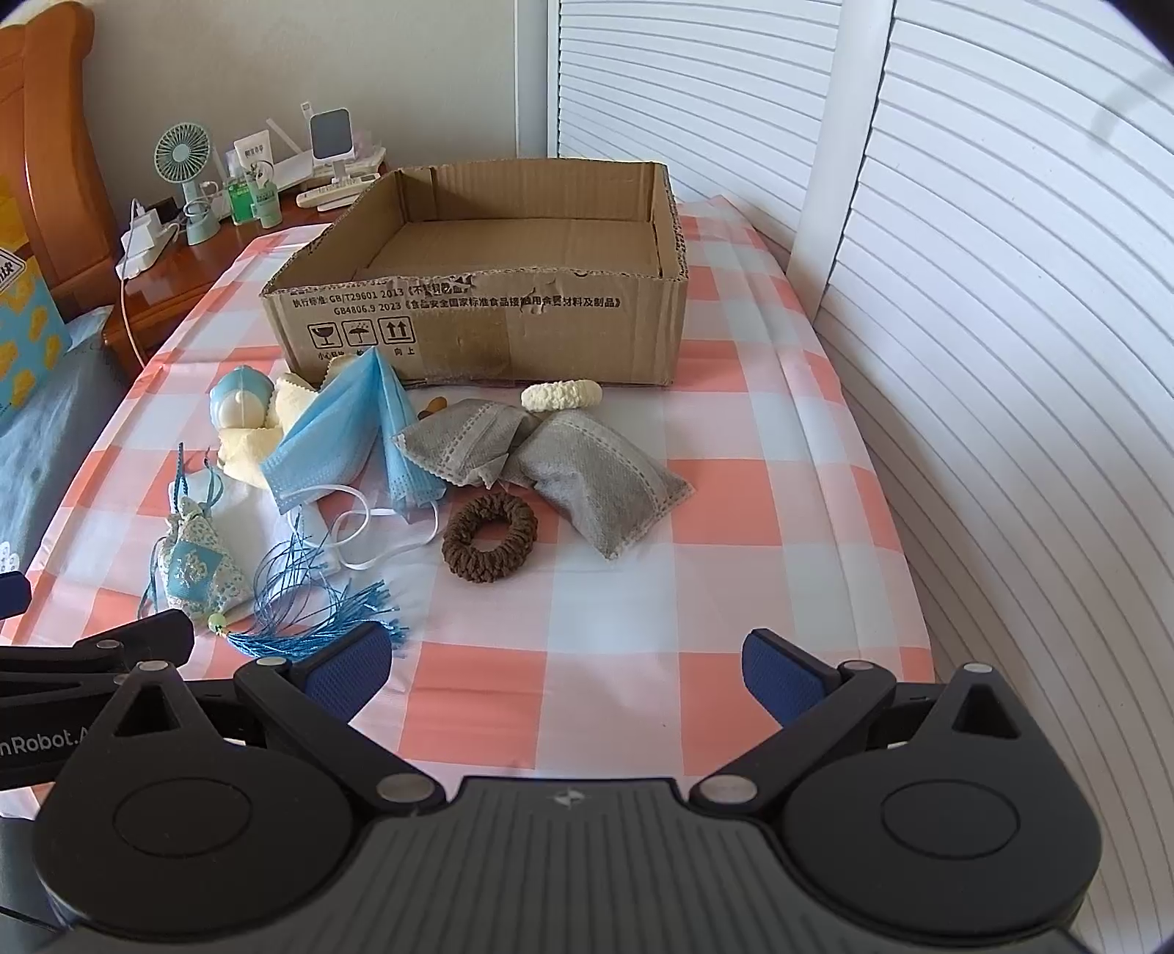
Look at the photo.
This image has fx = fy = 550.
Which half of the picture (left or right) would you mask so that the blue face mask near 360,409 disappears? Left.
Rotating the picture 90 degrees counterclockwise, which would sit farther left, the brown scrunchie near 475,564 or the small plush toy near 242,395? The small plush toy.
If I flick the small plush toy near 242,395 sideways toward whichever left-or-right border of the image is farthest, does it go right or left? Right.
